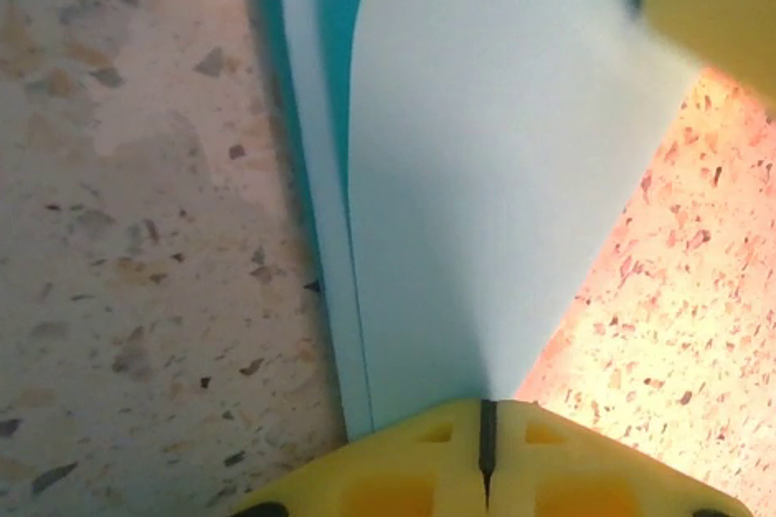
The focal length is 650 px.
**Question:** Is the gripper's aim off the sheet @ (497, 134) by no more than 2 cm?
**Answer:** No.

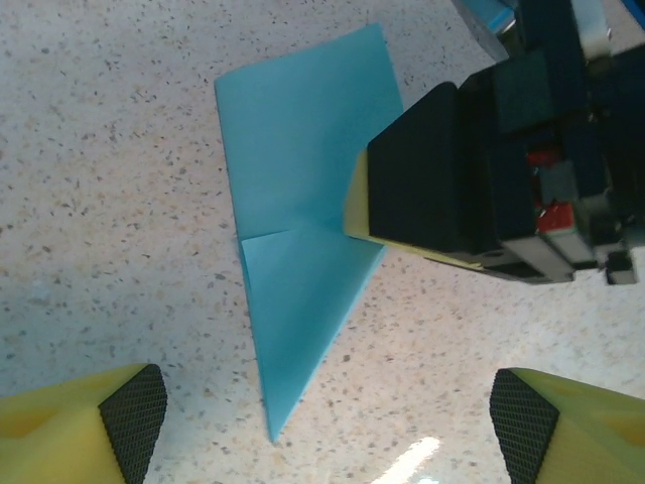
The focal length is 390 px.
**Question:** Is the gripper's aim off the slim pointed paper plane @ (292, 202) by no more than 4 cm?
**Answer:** Yes.

